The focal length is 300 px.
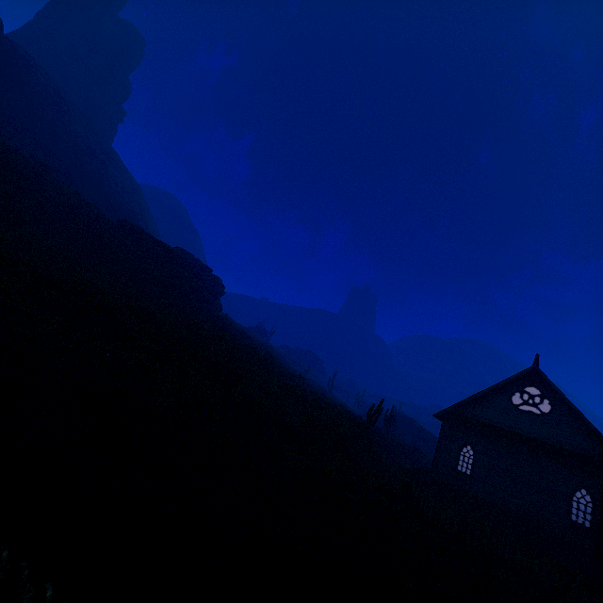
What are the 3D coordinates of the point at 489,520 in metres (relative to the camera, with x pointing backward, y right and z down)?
(-18.84, 11.75, 13.69)

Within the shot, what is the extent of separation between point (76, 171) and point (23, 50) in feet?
53.4

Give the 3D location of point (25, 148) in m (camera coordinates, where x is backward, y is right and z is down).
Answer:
(-33.00, -30.16, -16.76)

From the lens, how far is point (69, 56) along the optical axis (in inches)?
2094

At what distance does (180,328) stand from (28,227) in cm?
1329

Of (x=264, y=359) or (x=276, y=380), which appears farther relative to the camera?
(x=264, y=359)

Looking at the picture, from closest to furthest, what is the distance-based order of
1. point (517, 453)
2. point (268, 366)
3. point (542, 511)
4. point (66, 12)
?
point (542, 511)
point (517, 453)
point (268, 366)
point (66, 12)

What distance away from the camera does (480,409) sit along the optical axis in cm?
2202

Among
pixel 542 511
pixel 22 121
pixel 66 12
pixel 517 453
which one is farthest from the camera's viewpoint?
pixel 66 12

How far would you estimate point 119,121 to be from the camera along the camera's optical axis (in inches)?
2329

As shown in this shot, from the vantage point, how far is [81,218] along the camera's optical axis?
27156 millimetres

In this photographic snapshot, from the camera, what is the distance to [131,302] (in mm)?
19516

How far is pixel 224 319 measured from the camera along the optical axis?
42.1 meters

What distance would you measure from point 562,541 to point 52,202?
41871mm

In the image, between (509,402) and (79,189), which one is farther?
(79,189)

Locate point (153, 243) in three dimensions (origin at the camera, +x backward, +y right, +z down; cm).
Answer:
(-3478, -1712, -668)

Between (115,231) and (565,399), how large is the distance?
41.2 metres

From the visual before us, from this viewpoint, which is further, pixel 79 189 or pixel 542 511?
pixel 79 189

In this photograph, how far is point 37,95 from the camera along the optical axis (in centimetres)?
3978

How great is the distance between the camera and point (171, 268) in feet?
113

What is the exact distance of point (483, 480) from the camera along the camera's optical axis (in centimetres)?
2011

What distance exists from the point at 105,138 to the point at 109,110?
8.67 metres

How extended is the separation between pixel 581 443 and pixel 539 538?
6.04 meters
